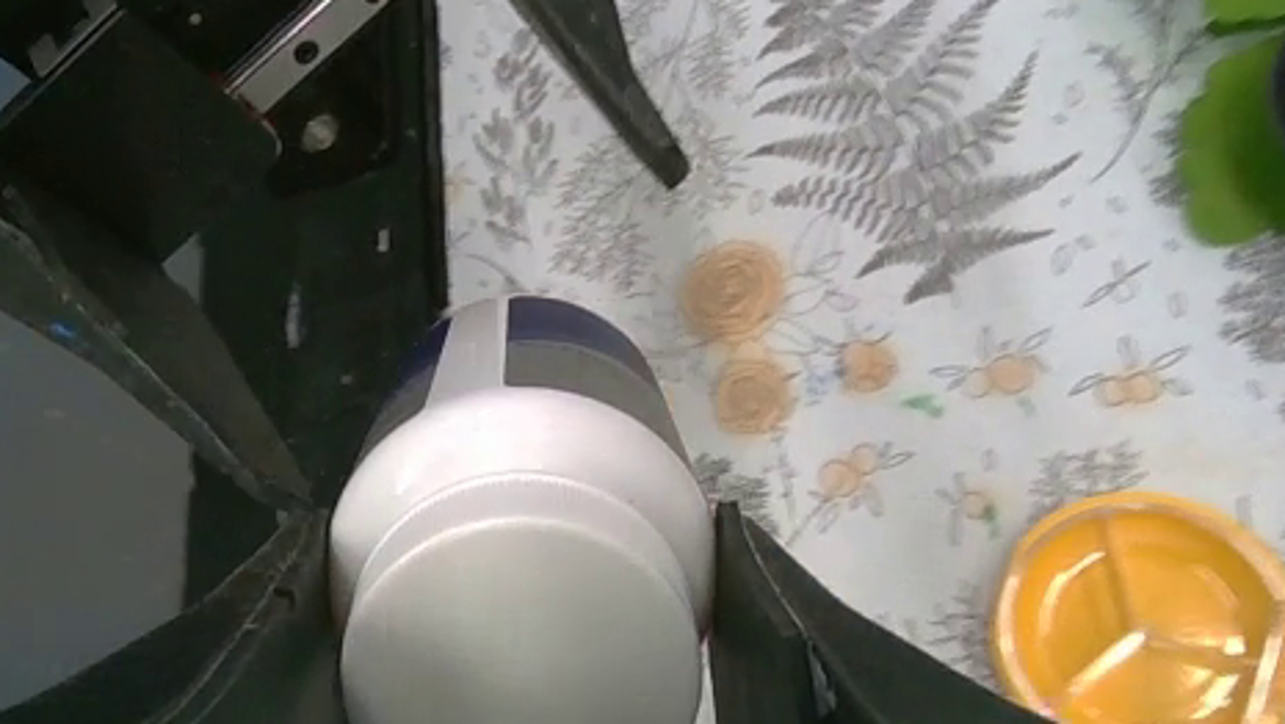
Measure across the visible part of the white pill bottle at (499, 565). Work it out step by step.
Actual size ≈ 4.5 cm
Edge pixels: (332, 565), (711, 565)
Apparent size = 711 - 332 = 379 px
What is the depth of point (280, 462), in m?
0.207
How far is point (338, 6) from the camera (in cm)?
23.0
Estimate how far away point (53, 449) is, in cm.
51.9
